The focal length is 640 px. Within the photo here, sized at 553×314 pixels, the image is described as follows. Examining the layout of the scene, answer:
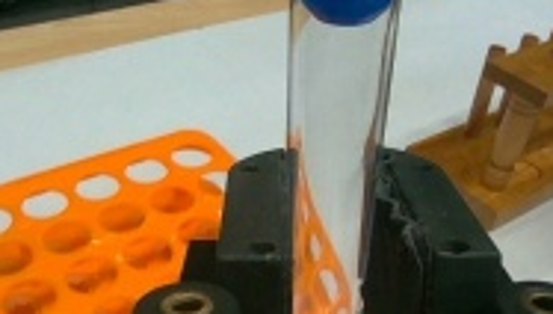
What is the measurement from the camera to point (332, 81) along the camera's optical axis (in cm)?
7.5

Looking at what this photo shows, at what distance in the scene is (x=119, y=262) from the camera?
0.232 metres

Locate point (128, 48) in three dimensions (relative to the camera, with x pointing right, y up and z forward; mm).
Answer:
(-106, 77, 464)

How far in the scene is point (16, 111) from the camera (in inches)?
15.20

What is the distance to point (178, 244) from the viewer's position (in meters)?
0.242

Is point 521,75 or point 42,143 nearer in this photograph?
point 521,75

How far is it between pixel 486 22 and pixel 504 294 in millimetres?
537

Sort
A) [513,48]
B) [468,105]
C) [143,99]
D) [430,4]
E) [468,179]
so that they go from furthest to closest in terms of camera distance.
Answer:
1. [430,4]
2. [513,48]
3. [468,105]
4. [143,99]
5. [468,179]

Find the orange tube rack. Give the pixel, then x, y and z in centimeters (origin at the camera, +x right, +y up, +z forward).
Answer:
(72, 259), at (-7.4, -3.7, 23.0)

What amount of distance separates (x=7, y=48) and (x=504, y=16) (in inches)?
16.55

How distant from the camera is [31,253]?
0.232 meters

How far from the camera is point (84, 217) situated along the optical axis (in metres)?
0.250

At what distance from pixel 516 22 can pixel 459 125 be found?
22.8cm

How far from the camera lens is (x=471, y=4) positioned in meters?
0.600

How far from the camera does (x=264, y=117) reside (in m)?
0.410

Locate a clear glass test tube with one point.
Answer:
(344, 167)

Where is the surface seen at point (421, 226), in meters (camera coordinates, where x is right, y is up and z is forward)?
(0.018, -0.009, 0.082)

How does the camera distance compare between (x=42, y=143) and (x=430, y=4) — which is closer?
(x=42, y=143)
